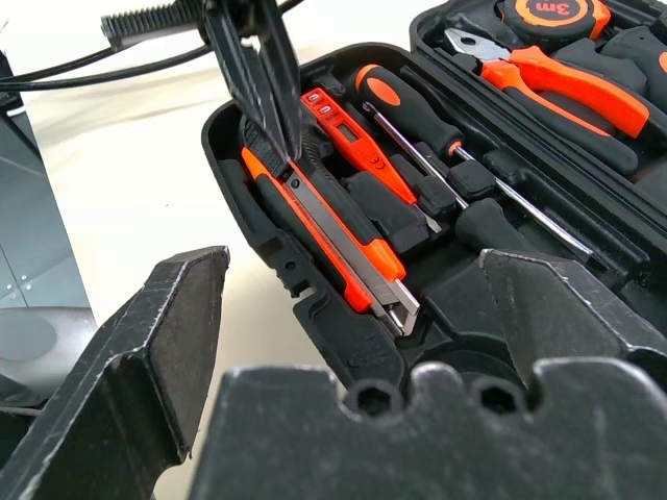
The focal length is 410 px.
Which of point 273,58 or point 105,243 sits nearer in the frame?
point 273,58

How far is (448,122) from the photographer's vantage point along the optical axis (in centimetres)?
23.2

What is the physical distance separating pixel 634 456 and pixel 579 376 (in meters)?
0.011

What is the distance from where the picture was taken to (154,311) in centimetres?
6.4

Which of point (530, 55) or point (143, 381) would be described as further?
point (530, 55)

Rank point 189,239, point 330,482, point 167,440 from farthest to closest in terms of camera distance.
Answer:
1. point 189,239
2. point 167,440
3. point 330,482

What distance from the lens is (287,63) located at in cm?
18.5

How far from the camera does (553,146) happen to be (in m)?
0.201

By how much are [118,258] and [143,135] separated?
100 millimetres

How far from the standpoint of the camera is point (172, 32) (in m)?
0.185

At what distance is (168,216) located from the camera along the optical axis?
9.45 inches

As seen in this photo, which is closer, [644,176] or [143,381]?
[143,381]

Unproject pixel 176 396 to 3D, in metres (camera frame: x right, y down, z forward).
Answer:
(-0.025, 0.024, 0.066)

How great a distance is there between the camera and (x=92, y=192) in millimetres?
257

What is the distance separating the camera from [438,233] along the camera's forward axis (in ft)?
0.647

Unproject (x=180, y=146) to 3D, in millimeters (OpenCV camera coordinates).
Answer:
(-98, -68, 271)

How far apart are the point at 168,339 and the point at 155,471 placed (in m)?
0.021

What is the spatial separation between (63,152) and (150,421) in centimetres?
28.5

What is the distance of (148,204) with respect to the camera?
0.808 feet

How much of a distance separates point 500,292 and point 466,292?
0.273ft

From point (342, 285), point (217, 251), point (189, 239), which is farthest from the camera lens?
point (189, 239)

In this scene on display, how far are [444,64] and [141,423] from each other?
0.248m

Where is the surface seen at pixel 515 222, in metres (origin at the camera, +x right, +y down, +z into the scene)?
(0.089, -0.013, 0.195)
